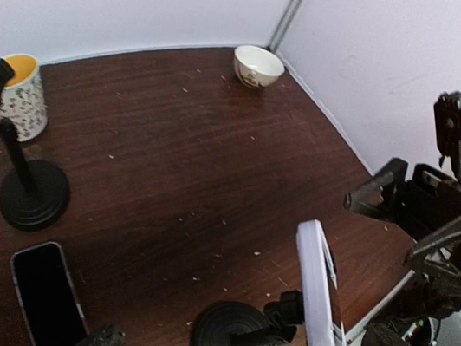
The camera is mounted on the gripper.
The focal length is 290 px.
Question: If this picture were rotated 90 degrees clockwise, which of the phone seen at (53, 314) or the flowered mug would be further left?
Answer: the phone

Question: In normalised coordinates running from -1 at the left edge to +1 at the right edge, is the phone's horizontal coordinate positive or negative?
Answer: negative

Question: If the camera were rotated 180 degrees about its viewing axis, would the flowered mug appear to the left of the gripper?
Answer: no

Question: Scanning the photo from top to bottom, which of the flowered mug or the phone would you reach last?
Answer: the phone

